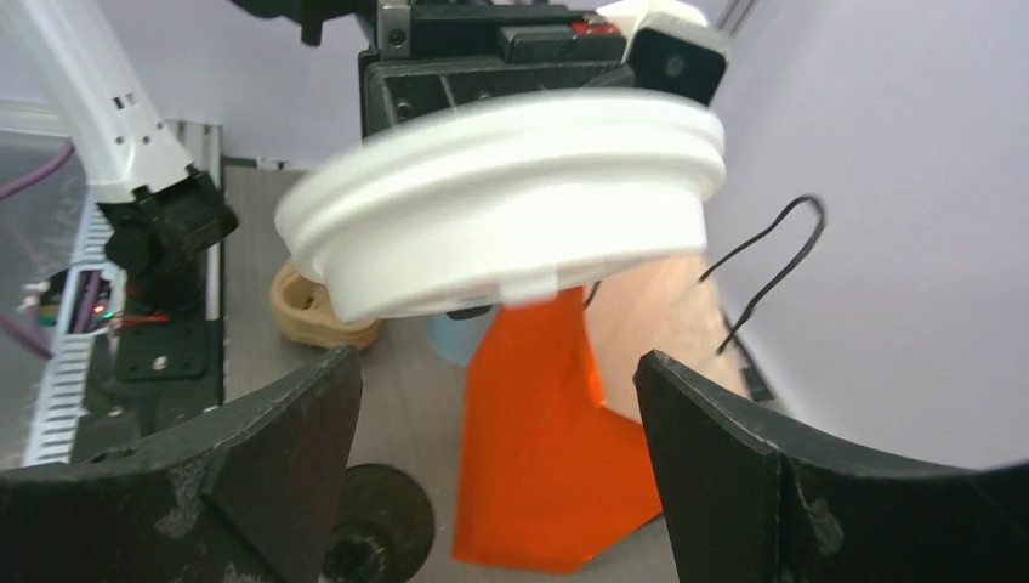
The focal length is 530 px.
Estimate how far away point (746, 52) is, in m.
0.820
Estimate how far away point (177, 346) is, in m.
0.486
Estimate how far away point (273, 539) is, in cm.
9.5
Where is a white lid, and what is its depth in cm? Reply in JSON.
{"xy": [509, 199], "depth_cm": 8.4}
